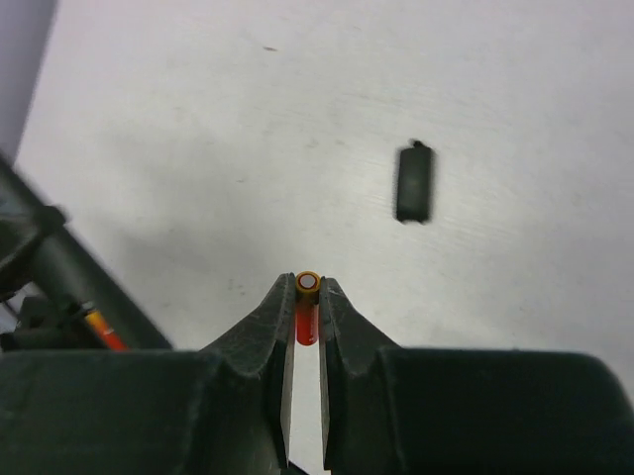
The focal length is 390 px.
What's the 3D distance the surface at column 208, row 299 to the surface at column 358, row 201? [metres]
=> That's roughly 0.178 m.
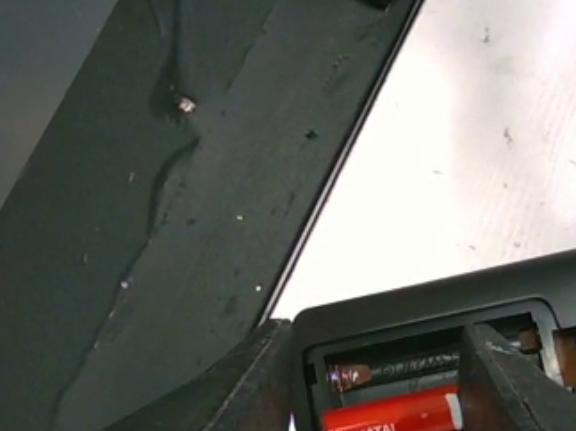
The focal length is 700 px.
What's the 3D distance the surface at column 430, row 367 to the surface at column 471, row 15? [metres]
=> That's roughly 0.248 m.
